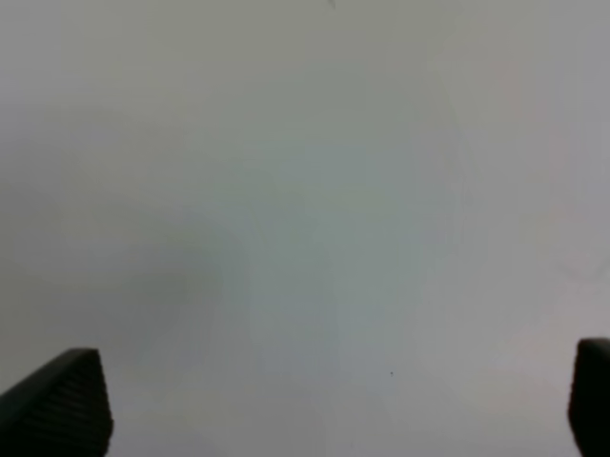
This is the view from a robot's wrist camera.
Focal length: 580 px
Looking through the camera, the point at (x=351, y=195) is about 35.0 centimeters away.
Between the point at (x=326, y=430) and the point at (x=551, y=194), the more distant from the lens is the point at (x=551, y=194).
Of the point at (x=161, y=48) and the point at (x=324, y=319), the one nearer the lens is the point at (x=324, y=319).
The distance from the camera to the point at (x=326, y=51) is 39.2 centimeters.
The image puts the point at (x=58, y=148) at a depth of 36.0 centimeters.
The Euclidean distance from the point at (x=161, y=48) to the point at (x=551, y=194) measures 26.7 centimeters.
